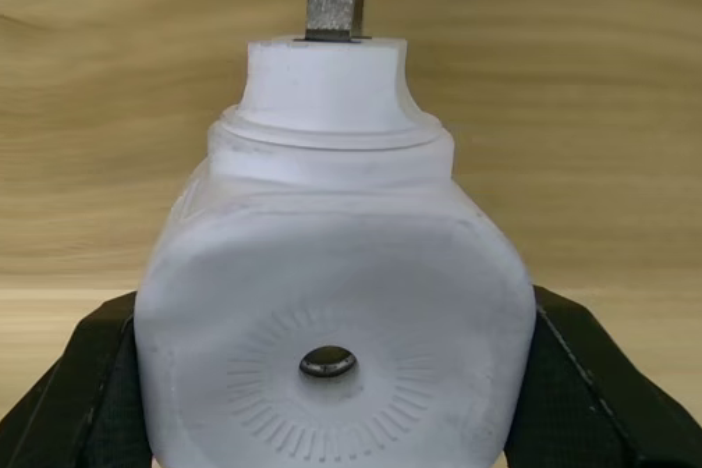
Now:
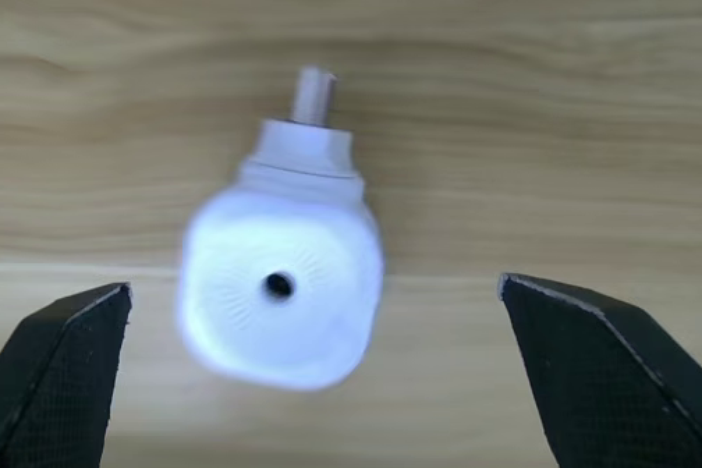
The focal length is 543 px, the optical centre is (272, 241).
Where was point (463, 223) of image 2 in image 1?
[569, 214]
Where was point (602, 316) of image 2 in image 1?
on the gripper
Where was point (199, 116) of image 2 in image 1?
[216, 85]
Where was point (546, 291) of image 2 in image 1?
on the gripper
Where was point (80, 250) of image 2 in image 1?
[59, 269]
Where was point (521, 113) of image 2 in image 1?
[643, 66]
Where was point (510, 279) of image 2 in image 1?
on the gripper
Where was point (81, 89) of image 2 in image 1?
[56, 55]
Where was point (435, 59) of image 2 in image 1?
out of view
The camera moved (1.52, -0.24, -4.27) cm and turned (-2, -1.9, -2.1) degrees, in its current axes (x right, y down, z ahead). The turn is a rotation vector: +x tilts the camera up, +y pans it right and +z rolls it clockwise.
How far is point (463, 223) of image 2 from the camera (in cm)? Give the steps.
Same point in image 1: (569, 214)
Lens distortion: small
Without the rotation = (569, 214) rotated by (2, 1.9, 2.1) degrees = (595, 206)
Shift in x = 595 − 463 = 132 px
Pixels from centre = 595 − 272 = 323 px
Depth = (focal length × move right − pixels from centre × move ahead) ÷ shift = (543 × 1.52 − 323 × (-4.27)) ÷ 132 = (825.36 − (-1379.21)) ÷ 132 = 2204.57 ÷ 132 = 16.7 cm
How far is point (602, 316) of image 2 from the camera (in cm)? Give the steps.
Same point in image 1: it moves with the camera, so can't triangulate
Depth by eye ≈ 7.5 cm
